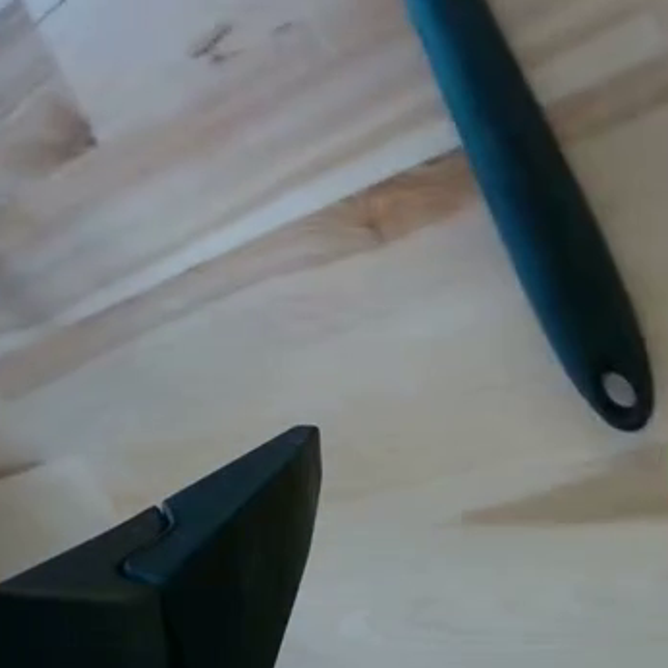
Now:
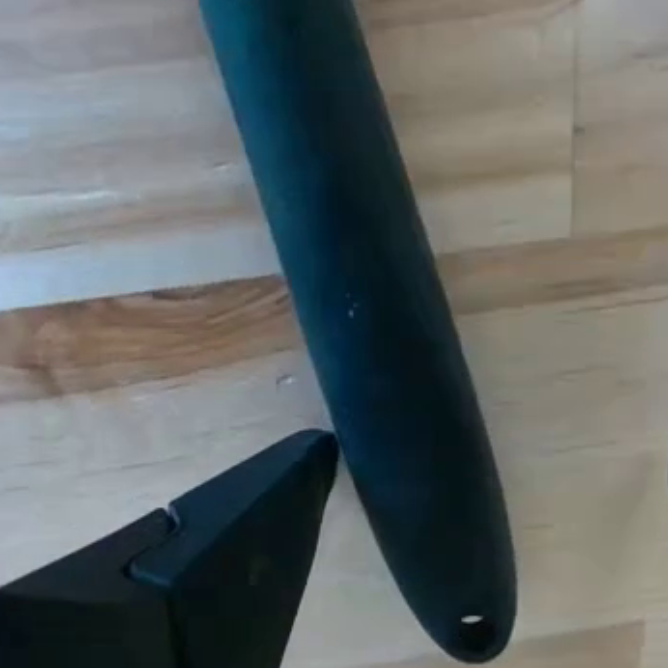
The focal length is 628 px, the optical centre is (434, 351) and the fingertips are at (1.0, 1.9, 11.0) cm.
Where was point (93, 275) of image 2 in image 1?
[396, 159]
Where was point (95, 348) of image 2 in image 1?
[400, 206]
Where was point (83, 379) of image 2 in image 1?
[396, 229]
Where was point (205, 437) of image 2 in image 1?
[462, 258]
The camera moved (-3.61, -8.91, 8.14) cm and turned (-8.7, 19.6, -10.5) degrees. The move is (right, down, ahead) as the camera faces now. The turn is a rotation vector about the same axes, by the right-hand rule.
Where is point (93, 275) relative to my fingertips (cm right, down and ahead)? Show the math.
Same point in image 1: (396, 159)
Lens distortion: small
Without the rotation = (396, 159) rotated by (8.7, -19.6, 10.5) degrees = (210, 3)
Parallax in y = 3 - 275 = -272 px
Pixels from centre = 3 - 351 = -348 px
Depth = (focal length × move down - pixels from centre × move ahead) / parallax = (628 × (-8.91) - (-348) × 8.14) / (-272) = (-5595.48 - (-2832.72)) / (-272) = -2762.76 / (-272) = 10.2 cm
Right of the camera = (x - centre x) × depth / focal length = (93 - 434) × 10.2 / 628 = -5.5 cm
Down from the camera = (y - centre y) × depth / focal length = (275 - 351) × 10.2 / 628 = -1.2 cm
Offset = (right, down, depth) - fingertips = (-5.5, -1.2, 10.2) - (1.0, 1.9, 11.0) = (-6.5, -3.1, -0.8) cm
Between the fingers? no
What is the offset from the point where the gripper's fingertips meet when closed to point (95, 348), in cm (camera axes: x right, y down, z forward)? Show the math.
Same point in image 1: (400, 206)
Lens distortion: small
Without the rotation = (400, 206) rotated by (8.7, -19.6, 10.5) degrees = (206, 59)
Parallax in y = 59 - 348 = -289 px
Pixels from centre = 59 - 351 = -292 px
Depth = (focal length × move down - pixels from centre × move ahead) / parallax = (628 × (-8.91) - (-292) × 8.14) / (-289) = (-5595.48 - (-2376.88)) / (-289) = -3218.6 / (-289) = 11.1 cm
Right of the camera = (x - centre x) × depth / focal length = (95 - 434) × 11.1 / 628 = -6.0 cm
Down from the camera = (y - centre y) × depth / focal length = (348 - 351) × 11.1 / 628 = -0.1 cm
Offset = (right, down, depth) - fingertips = (-6.0, -0.1, 11.1) - (1.0, 1.9, 11.0) = (-7.0, -2.0, 0.1) cm
Between the fingers? no
